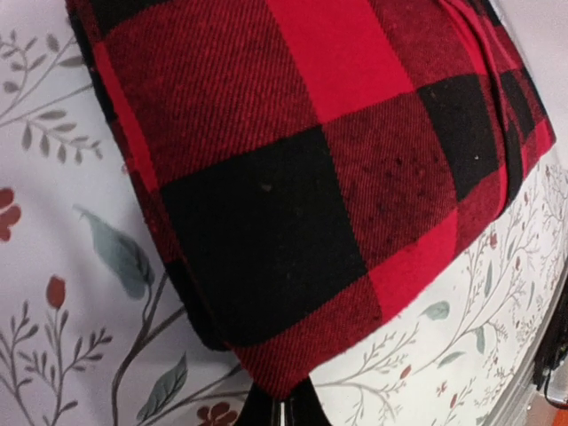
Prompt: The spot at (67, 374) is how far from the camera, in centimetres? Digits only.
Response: 6.7

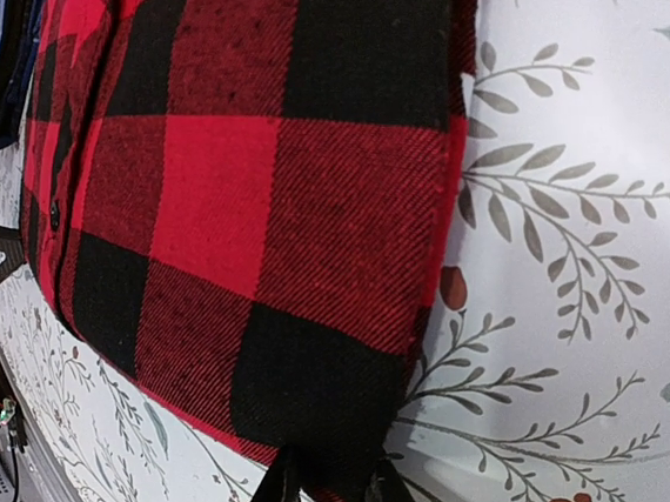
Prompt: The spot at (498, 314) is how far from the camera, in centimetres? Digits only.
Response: 7.7

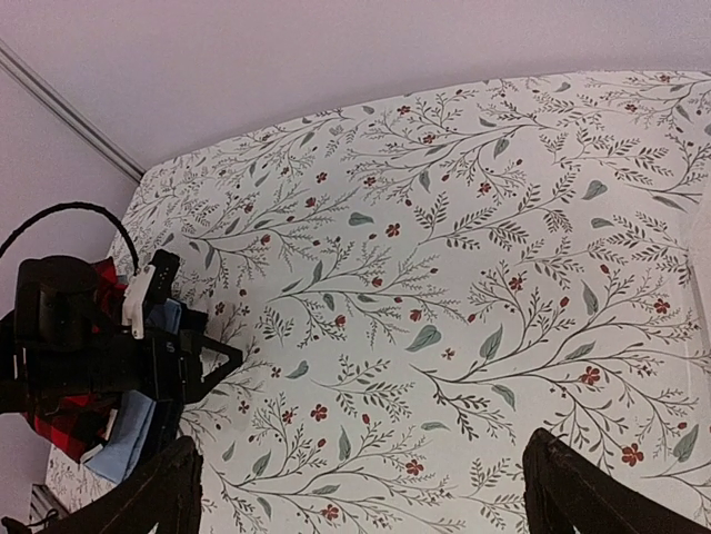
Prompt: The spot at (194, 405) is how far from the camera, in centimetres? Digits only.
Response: 40.1

